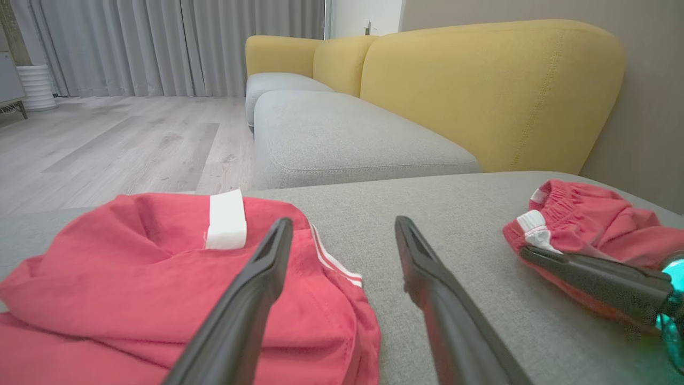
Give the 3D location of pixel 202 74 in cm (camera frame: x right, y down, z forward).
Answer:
(-160.7, -149.8, 294.4)

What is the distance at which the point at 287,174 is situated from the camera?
0.54 metres

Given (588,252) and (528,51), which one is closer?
(588,252)

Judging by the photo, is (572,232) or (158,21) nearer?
(572,232)

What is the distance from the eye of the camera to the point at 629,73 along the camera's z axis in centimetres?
63.7

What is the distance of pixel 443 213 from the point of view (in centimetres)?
31.2

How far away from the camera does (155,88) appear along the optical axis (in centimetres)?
284.8

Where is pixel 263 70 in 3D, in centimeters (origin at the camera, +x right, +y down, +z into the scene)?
(-74.8, -127.0, 244.6)

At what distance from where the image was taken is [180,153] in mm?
1441

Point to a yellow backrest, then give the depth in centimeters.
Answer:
(481, 91), 72.3 centimeters

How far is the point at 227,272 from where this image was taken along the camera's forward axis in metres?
0.17

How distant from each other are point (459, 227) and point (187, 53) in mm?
3544

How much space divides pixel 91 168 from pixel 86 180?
0.14 meters

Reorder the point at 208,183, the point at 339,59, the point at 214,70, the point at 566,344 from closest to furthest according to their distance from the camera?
the point at 566,344 < the point at 208,183 < the point at 339,59 < the point at 214,70

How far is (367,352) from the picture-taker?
14.0cm

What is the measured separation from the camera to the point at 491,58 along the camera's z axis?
0.69 metres

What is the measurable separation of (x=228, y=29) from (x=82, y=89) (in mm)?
1677

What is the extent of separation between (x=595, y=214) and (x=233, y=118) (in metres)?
2.35
